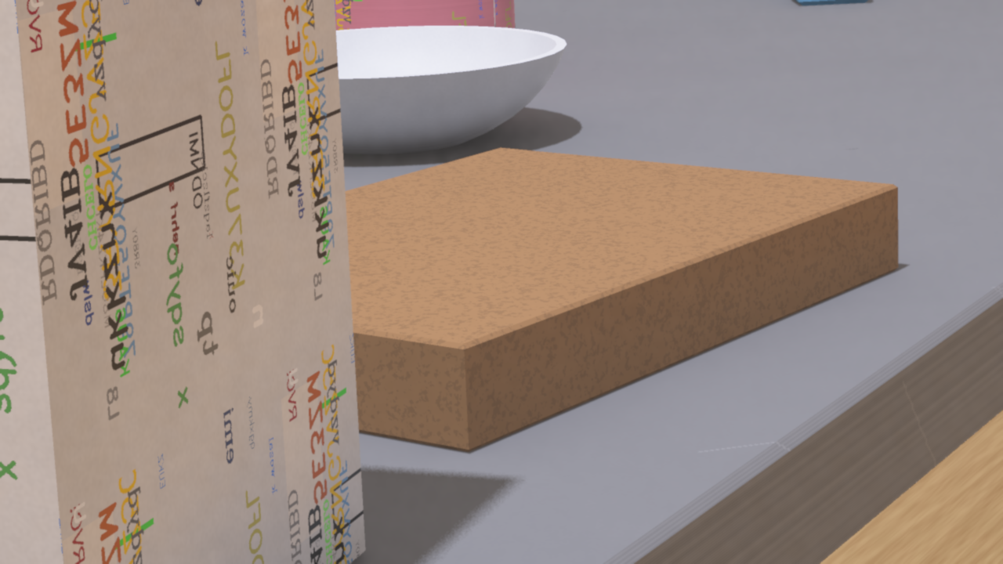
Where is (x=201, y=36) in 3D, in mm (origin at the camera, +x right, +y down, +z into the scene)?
(-41, -34, 349)

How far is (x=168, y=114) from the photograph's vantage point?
0.340 metres

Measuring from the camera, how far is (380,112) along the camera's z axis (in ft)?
2.407

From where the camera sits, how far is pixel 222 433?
0.360 meters

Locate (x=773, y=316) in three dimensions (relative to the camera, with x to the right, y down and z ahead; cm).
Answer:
(5.8, 0.7, 54.4)

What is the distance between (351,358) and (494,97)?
34.9 centimetres

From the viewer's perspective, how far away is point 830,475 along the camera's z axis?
18.95 inches

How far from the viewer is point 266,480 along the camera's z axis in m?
0.374

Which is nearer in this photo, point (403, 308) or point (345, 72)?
point (403, 308)

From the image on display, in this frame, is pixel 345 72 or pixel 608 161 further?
pixel 345 72

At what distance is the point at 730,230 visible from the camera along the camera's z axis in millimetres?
542

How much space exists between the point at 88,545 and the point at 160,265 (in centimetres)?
3.9

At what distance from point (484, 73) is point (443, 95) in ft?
0.045

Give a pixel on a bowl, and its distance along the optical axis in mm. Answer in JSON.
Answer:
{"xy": [437, 96], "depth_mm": 733}

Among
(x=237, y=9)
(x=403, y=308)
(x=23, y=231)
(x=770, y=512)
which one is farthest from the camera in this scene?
(x=403, y=308)

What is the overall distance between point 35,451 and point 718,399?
0.200 metres

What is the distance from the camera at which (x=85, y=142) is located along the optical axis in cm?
31.9

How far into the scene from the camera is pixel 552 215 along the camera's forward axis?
56.4cm
